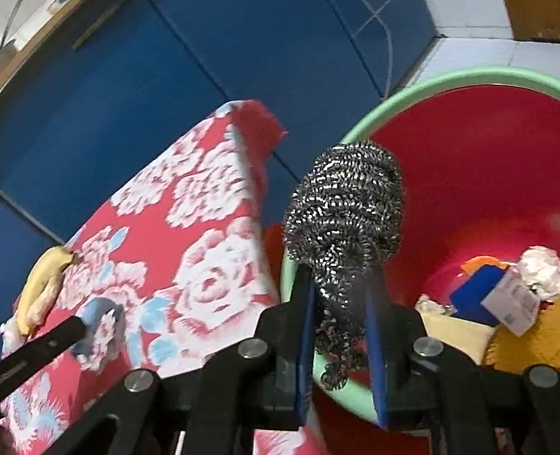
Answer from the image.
Q: Tell me how far into the scene the spot at (106, 100) sits, measured from the camera.
A: about 63.8 centimetres
Q: Tell me how far into the scene the spot at (205, 324) sits, measured from the camera.
A: about 24.6 centimetres
Q: Tell me how far into the scene the spot at (209, 345) sits, measured from the camera.
A: about 23.4 centimetres
Q: Tell me how far into the scene the spot at (361, 221) sits, measured from the camera.
A: about 12.4 centimetres
Q: Tell me how far into the scene the spot at (171, 231) sits, measured from the camera.
A: about 34.1 centimetres
Q: Tell me how far into the scene the spot at (99, 347) sits, measured from the camera.
A: about 31.2 centimetres
Q: For this image, determine the depth of the spot at (403, 4).
A: about 98.5 centimetres
